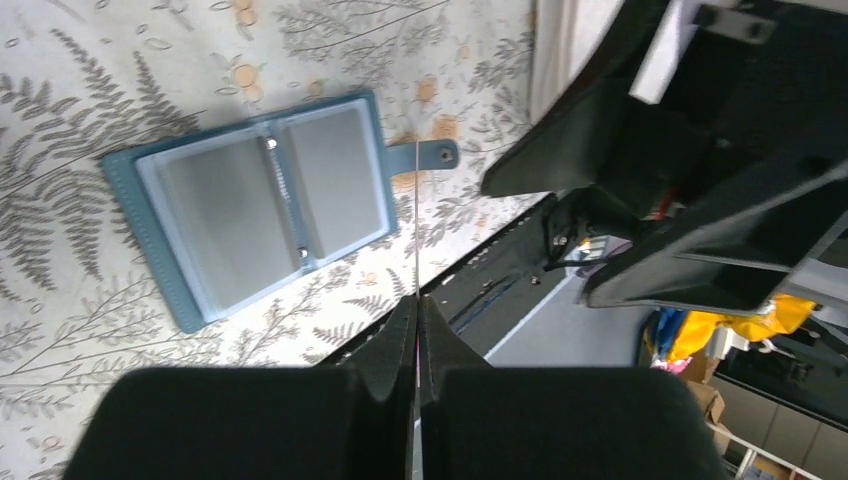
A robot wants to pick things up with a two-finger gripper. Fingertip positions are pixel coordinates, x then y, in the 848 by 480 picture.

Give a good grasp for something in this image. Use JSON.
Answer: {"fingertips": [[422, 116], [447, 187]]}

